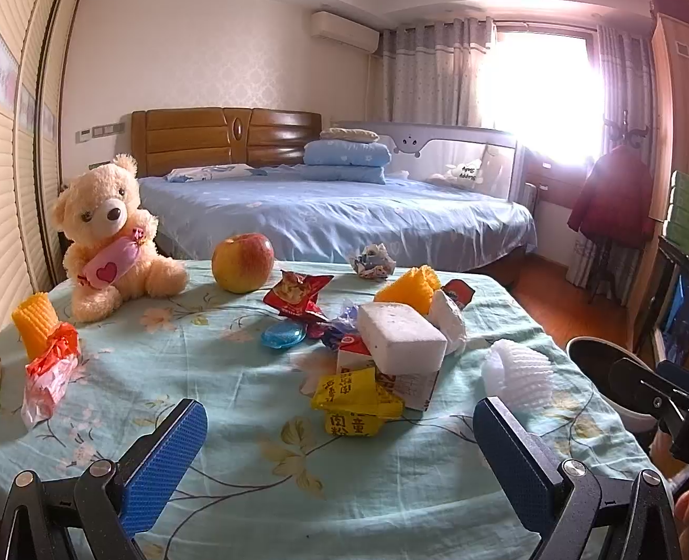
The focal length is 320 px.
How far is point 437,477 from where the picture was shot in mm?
191

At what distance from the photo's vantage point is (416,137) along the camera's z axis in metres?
2.248

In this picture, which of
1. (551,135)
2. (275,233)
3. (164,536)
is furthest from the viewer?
(551,135)

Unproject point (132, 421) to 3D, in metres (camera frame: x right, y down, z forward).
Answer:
(-0.176, 0.113, 0.207)

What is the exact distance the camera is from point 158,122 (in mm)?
1915

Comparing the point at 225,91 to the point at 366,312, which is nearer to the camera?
the point at 366,312

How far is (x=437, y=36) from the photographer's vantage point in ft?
7.997

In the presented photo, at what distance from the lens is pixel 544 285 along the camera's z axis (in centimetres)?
196.8

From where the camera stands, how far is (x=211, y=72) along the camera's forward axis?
2.098 m

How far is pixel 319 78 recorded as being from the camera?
279.2 cm

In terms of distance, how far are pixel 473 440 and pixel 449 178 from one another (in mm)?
2169

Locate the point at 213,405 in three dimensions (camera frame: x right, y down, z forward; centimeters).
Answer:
(-11.1, 10.4, 24.3)

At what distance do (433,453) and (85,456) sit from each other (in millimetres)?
274

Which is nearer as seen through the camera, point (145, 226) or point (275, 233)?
point (145, 226)

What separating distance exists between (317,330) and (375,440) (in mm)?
158

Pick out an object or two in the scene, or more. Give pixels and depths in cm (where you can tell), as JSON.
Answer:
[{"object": "apple", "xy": [242, 261], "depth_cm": 42.3}, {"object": "bed", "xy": [327, 214], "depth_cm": 73.5}, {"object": "teddy bear", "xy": [110, 240], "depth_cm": 34.1}, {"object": "orange foam net", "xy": [36, 322]}, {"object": "white foam block", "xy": [401, 335], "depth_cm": 22.6}, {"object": "light green cloth", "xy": [301, 514], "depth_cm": 16.1}]

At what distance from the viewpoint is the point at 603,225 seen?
166.6 cm

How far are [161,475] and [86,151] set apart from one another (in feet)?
8.464
